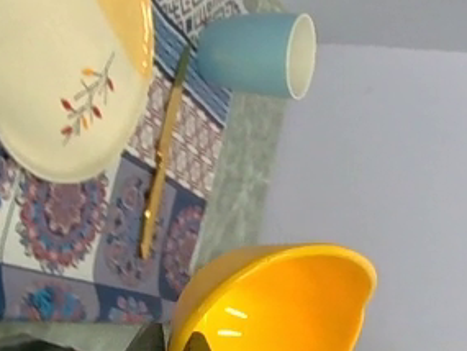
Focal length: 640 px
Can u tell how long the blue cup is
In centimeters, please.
12.2 centimetres
